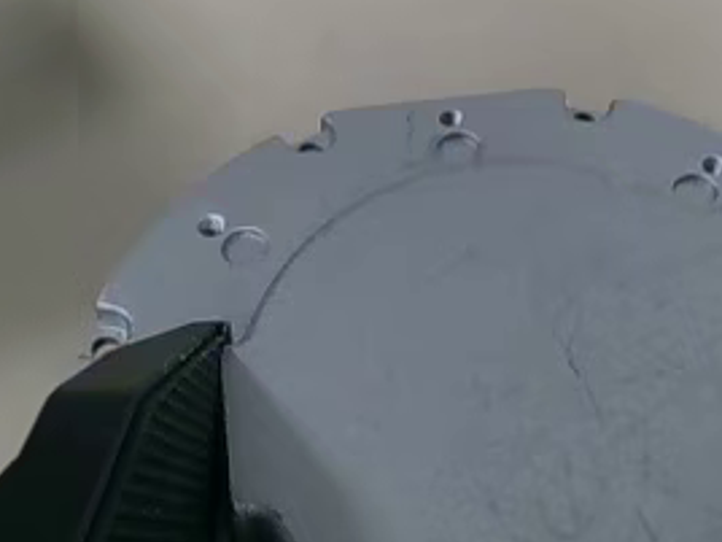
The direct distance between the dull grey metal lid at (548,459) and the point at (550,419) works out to 0.4 cm.
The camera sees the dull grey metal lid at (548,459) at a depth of 9.1 cm.
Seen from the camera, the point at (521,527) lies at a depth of 8.8 cm.
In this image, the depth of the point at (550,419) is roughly 9.3 cm.
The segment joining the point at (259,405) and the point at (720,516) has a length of 4.1 cm.
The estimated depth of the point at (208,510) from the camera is 9.0 cm.
